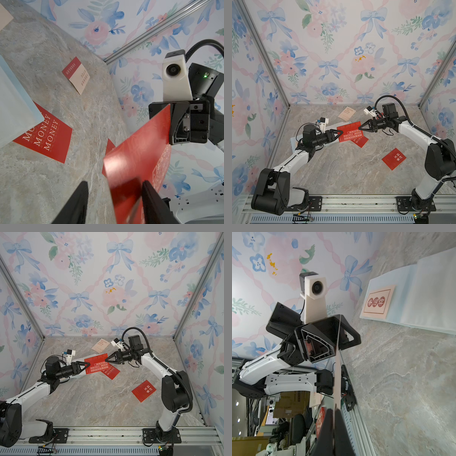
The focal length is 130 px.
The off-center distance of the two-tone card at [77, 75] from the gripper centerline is 13.8 cm to the left.
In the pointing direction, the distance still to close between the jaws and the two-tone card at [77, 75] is 40.6 cm.
